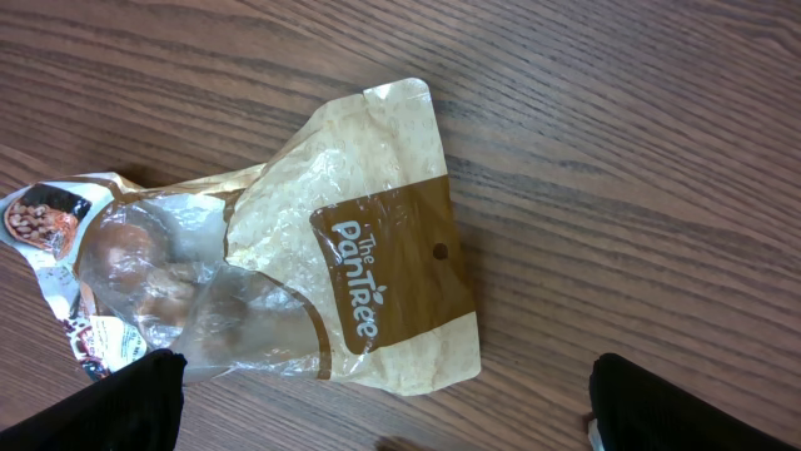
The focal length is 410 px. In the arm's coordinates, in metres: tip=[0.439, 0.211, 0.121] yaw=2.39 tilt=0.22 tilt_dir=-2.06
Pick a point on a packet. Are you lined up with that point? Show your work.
Packet: at (277, 267)
Spot straight below the gripper: (408, 259)
Gap right in the image: about -0.062 m
Gap up in the image: about -0.007 m
Image right, in the arm's axes = (cos(yaw), sin(yaw)) = (cos(2.39), sin(2.39)) = (-0.731, 0.683)
Image up, in the arm's axes = (-sin(yaw), cos(yaw)) = (-0.683, -0.731)
Move = gap right * image right + gap up * image up = -0.062 * (-0.731, 0.683) + (-0.007) * (-0.683, -0.731) = (0.050, -0.037) m
Goal = tip + move = (0.439, 0.211) + (0.050, -0.037) = (0.489, 0.174) m
Distance to move = sqrt(0.050^2 + (-0.037)^2) = 0.062 m
Lined up (within 0.02 m)? 0.062 >= 0.02, so no
